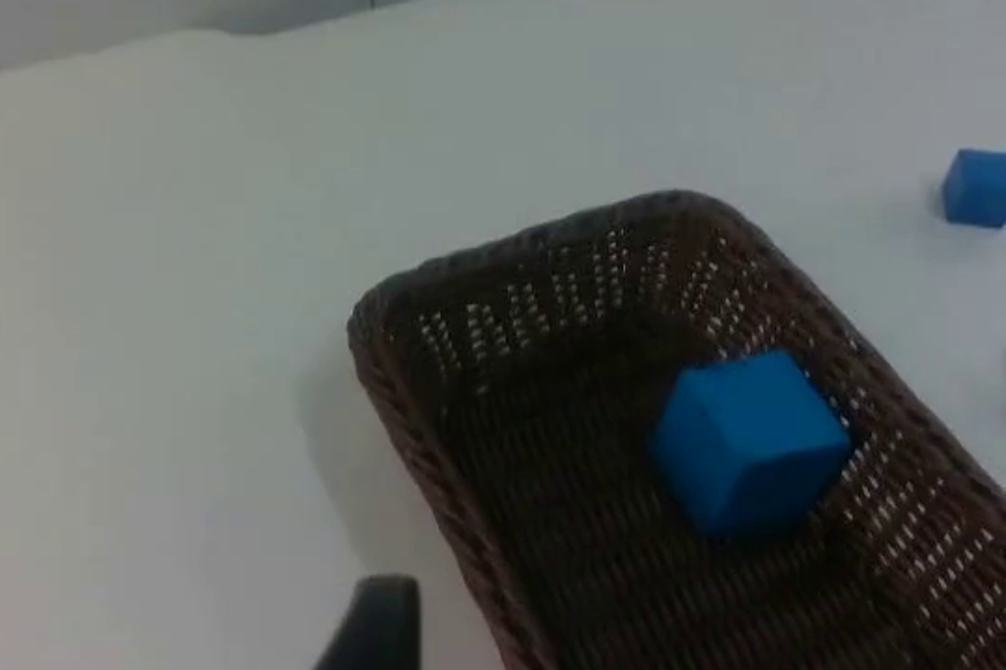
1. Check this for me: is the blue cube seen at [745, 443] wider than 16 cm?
Nope
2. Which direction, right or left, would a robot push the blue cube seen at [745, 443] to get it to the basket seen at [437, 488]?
Left
